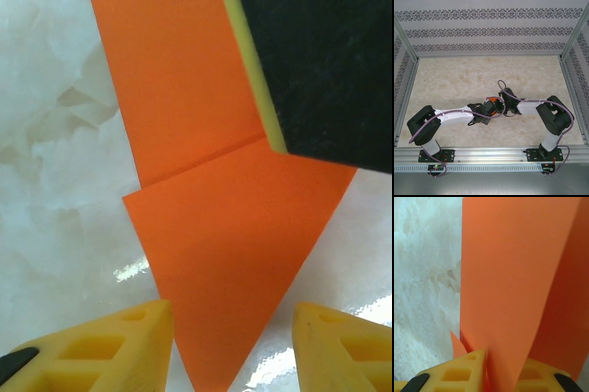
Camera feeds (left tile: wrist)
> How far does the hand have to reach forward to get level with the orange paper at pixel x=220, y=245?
roughly 3.1 cm
